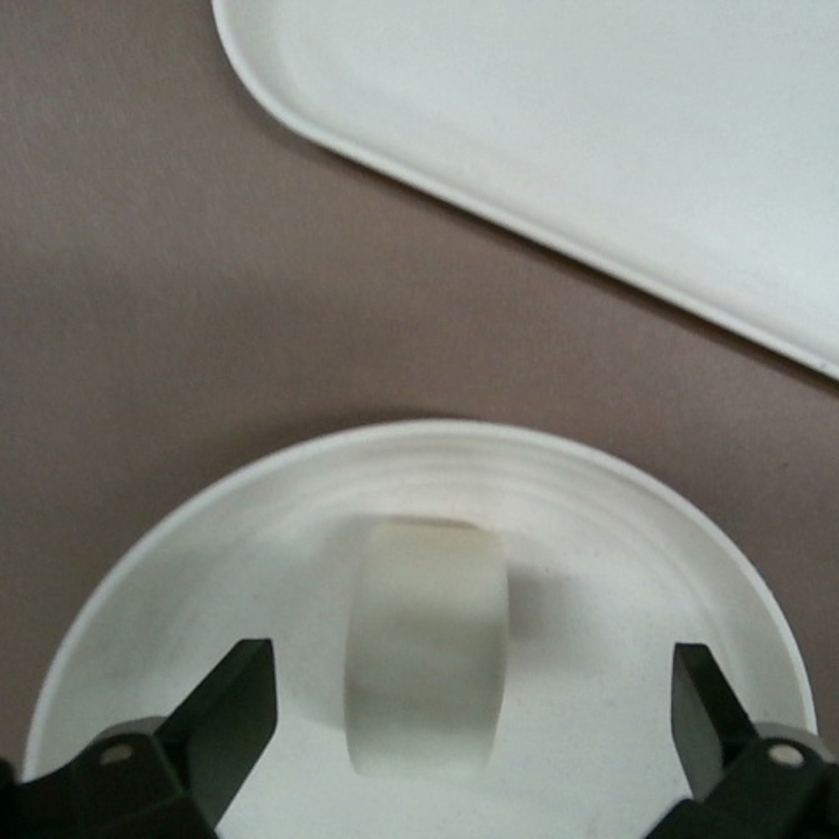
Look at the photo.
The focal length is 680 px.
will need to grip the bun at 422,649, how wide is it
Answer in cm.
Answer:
About 3.4 cm.
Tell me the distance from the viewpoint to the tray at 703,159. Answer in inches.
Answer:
About 6.8 in.
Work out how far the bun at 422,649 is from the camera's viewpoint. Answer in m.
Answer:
About 0.144 m.
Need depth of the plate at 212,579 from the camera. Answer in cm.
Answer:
About 16.8 cm.
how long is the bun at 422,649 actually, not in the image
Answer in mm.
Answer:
About 58 mm.
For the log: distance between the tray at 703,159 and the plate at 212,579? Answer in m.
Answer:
About 0.164 m.
